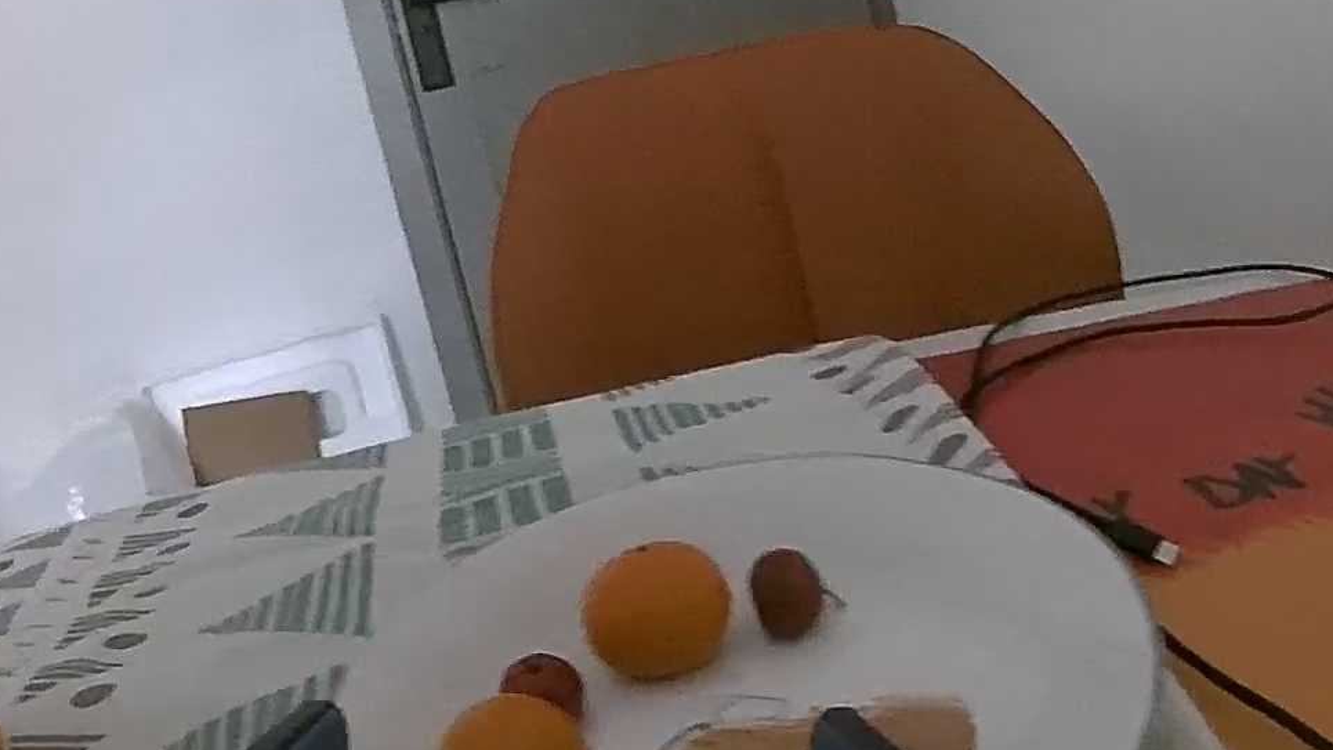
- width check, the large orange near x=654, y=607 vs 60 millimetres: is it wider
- nope
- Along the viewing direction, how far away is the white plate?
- 269 millimetres
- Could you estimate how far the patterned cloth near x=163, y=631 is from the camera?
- 395 millimetres
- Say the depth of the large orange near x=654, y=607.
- 286 millimetres
